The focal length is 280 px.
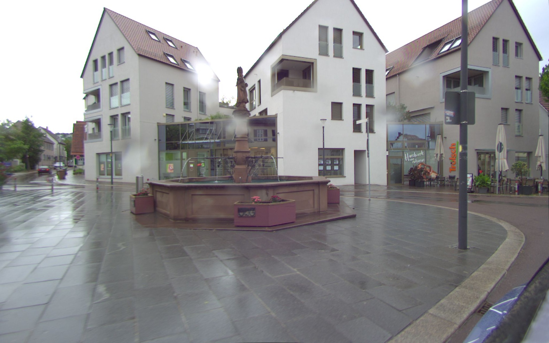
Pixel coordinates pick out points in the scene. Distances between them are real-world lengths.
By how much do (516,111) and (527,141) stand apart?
9.69 ft

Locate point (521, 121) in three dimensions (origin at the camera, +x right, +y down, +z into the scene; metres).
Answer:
(22.73, -4.06, 25.70)

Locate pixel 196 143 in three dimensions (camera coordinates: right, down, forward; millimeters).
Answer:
(-6460, -2076, 24821)

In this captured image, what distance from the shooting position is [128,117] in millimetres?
26398

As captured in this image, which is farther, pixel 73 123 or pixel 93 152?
pixel 73 123

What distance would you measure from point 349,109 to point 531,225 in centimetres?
1715

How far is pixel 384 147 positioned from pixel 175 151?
18.5m

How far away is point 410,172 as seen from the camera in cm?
2447

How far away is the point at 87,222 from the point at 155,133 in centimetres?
2024

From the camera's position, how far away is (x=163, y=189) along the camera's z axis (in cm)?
831

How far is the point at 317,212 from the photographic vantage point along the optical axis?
323 inches

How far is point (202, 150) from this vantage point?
80.7ft

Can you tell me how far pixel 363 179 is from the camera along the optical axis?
24.6m

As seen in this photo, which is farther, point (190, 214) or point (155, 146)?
point (155, 146)

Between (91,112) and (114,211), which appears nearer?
(114,211)

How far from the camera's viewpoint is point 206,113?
31170mm

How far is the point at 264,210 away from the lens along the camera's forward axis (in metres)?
6.56

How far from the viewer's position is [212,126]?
24.4m

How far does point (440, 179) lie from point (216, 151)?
18742 mm

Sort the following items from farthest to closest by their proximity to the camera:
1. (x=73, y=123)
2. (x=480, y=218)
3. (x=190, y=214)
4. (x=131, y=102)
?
1. (x=73, y=123)
2. (x=131, y=102)
3. (x=480, y=218)
4. (x=190, y=214)

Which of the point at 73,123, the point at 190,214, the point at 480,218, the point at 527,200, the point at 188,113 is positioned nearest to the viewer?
the point at 190,214

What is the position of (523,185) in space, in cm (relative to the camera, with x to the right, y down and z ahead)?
(1481, 95, 1662)

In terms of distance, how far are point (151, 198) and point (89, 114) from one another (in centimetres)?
2686
